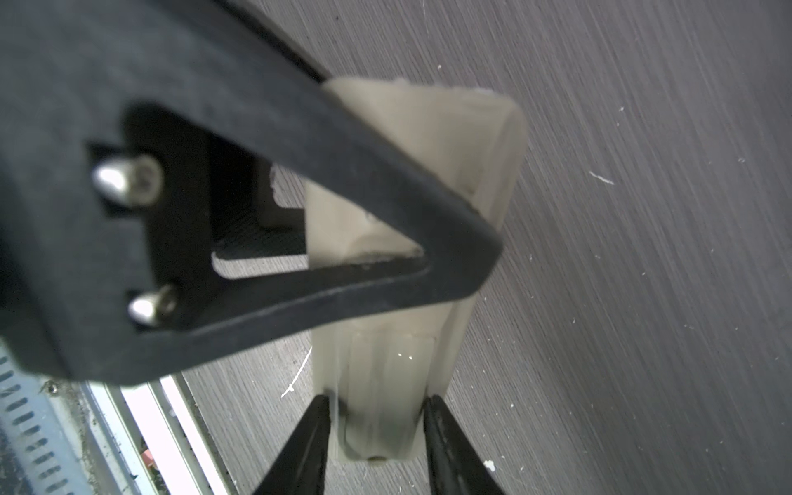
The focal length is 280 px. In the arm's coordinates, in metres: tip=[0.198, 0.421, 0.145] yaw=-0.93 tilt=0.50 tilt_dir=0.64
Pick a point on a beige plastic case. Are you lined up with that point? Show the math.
Beige plastic case: pixel (376, 432)
Going straight down, the gripper lands at: (374, 409)
Error right in the image: about 0.001 m
Error up in the image: about -0.006 m
Image right, in the arm's axes = (cos(yaw), sin(yaw)) = (cos(-0.93), sin(-0.93)) = (0.598, -0.802)
Image up, in the arm's axes = (-sin(yaw), cos(yaw)) = (0.802, 0.598)
Move = error right * image right + error up * image up = 0.001 * (0.598, -0.802) + (-0.006) * (0.802, 0.598) = (-0.004, -0.004) m
New position = tip + move = (0.198, 0.421) + (-0.004, -0.004) = (0.194, 0.417) m
Distance to move = sqrt((-0.004)^2 + (-0.004)^2) = 0.006 m
Lined up (within 0.02 m)? 0.006 < 0.02, so yes
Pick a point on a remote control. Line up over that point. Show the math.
Remote control: pixel (428, 141)
Going straight down, the gripper lands at: (374, 409)
Error right in the image: about 0.010 m
Error up in the image: about 0.069 m
Image right, in the arm's axes = (cos(yaw), sin(yaw)) = (cos(-0.93), sin(-0.93)) = (0.598, -0.802)
Image up, in the arm's axes = (-sin(yaw), cos(yaw)) = (0.802, 0.598)
Move = error right * image right + error up * image up = 0.010 * (0.598, -0.802) + 0.069 * (0.802, 0.598) = (0.061, 0.033) m
New position = tip + move = (0.198, 0.421) + (0.061, 0.033) = (0.259, 0.454) m
Distance to move = sqrt(0.061^2 + 0.033^2) = 0.069 m
Lined up already (within 0.02 m)? 0.069 >= 0.02, so no
